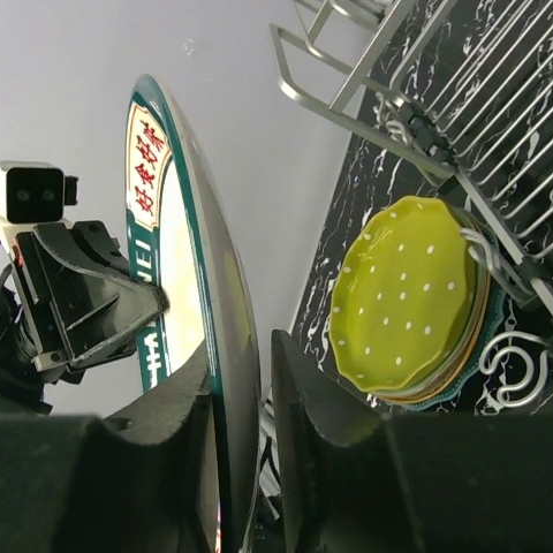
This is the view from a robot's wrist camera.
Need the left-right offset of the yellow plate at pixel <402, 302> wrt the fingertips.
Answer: 14.4 cm right
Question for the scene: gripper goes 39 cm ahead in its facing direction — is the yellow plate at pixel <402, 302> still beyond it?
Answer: No
